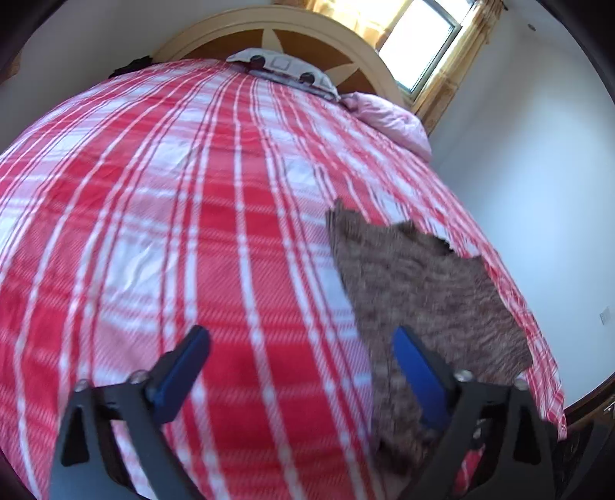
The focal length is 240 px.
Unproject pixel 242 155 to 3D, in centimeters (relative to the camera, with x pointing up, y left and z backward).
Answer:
(13.5, 7.4, -27.3)

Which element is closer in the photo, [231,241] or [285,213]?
[231,241]

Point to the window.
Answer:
(423, 50)

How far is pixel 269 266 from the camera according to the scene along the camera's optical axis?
18.4 centimetres

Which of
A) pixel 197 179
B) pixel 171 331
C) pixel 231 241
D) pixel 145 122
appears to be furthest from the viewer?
pixel 145 122

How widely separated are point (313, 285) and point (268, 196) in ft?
0.357

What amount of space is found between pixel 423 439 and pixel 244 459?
0.132m

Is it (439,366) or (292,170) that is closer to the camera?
(439,366)

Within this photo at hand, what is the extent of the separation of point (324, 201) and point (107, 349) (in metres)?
0.260

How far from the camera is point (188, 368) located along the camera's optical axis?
0.081 meters

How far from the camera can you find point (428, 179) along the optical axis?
774 mm

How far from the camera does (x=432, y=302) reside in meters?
0.237

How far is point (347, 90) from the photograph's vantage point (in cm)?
124.8

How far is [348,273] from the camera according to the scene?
0.191 meters

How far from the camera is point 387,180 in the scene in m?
0.479

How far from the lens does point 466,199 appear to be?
1.621 metres

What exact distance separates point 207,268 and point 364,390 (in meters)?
0.144

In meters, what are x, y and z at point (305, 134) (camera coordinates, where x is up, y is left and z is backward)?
(0.284, -0.011, -0.469)
